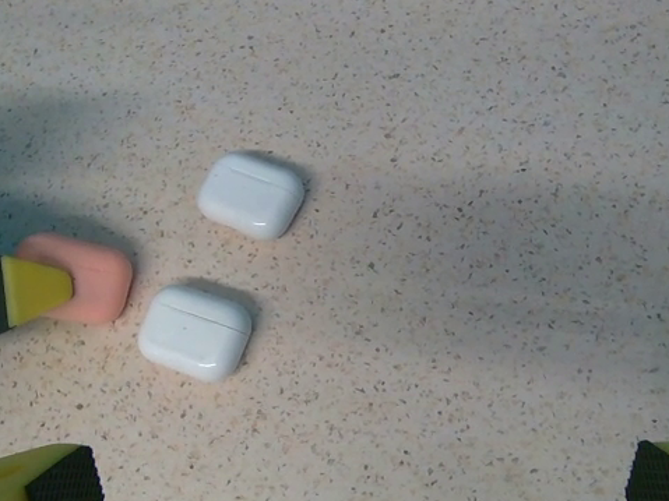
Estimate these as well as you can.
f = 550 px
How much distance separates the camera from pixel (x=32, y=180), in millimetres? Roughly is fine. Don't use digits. Three hundred seventy-four millimetres.
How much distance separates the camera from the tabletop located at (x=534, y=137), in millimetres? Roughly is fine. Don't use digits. Three hundred fifteen millimetres.
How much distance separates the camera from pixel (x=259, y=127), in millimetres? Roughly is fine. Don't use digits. Three hundred fifty-four millimetres.
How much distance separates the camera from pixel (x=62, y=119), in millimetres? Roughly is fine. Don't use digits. Three hundred ninety millimetres.
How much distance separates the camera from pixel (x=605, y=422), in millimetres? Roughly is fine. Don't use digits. Two hundred fifty-two millimetres.
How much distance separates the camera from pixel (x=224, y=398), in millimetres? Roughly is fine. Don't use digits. Two hundred ninety-two millimetres.
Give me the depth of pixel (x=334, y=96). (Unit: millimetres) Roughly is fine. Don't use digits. Three hundred fifty-two millimetres.
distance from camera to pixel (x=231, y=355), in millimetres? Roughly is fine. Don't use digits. Two hundred eighty-five millimetres.
